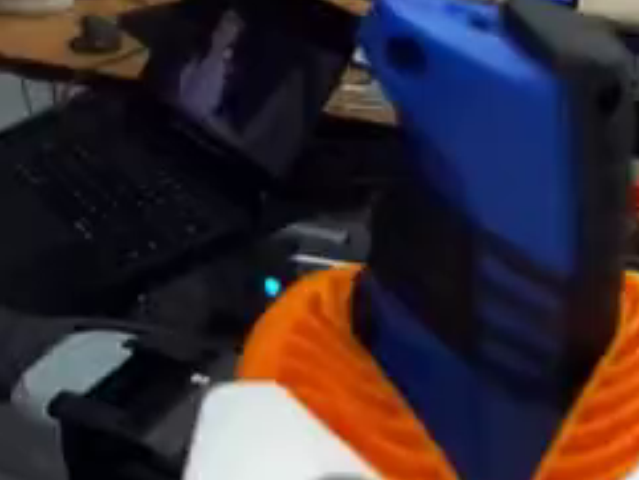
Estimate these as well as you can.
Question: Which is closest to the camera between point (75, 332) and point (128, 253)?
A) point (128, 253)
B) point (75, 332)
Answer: B)

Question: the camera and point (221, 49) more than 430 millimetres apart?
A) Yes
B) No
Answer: A)

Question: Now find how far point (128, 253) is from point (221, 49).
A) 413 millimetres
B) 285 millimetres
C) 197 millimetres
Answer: B)

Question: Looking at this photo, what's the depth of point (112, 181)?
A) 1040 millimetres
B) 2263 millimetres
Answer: A)

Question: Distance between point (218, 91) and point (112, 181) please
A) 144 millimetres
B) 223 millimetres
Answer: A)

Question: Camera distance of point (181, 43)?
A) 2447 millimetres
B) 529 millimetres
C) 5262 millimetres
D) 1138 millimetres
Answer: D)

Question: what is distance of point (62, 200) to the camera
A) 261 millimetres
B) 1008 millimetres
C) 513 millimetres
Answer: B)

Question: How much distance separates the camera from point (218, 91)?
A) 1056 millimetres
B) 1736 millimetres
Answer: A)

